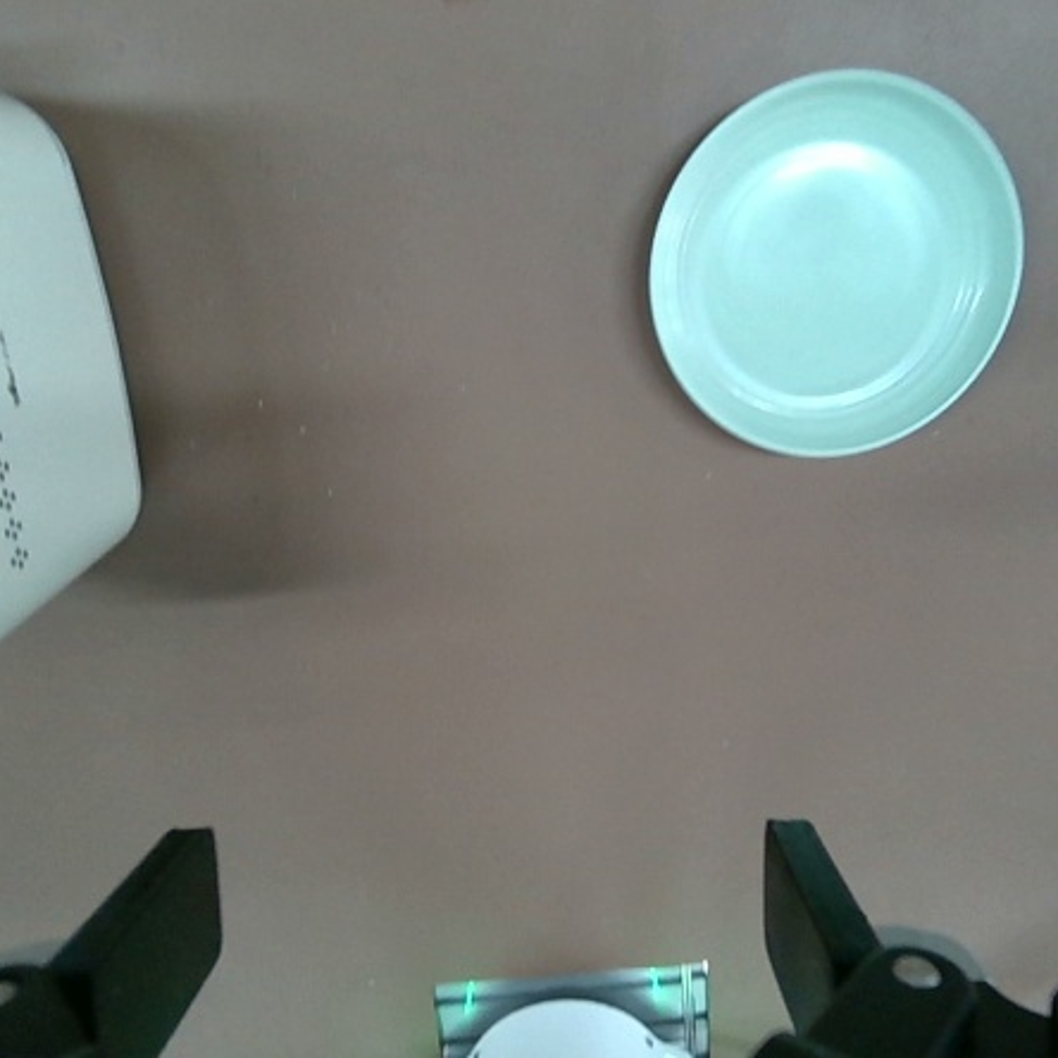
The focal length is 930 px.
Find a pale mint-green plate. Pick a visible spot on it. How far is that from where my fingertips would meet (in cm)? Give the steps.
Where the fingertips would meet: at (498, 845), depth ≈ 16.4 cm
Pale mint-green plate: at (837, 265), depth ≈ 50.4 cm
Ahead = object depth − fingertip depth = 50.4 − 16.4 = 34.0 cm
Right of the fingertips ≈ 16.4 cm
Down from the fingertips ≈ -18.8 cm
Straight-line distance = √(ahead² + right² + down²) = √(34.0² + 16.4² + (-18.8)²) = 42.2 cm
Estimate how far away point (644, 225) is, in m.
0.500
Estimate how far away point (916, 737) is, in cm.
60.3
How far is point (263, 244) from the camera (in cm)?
49.6
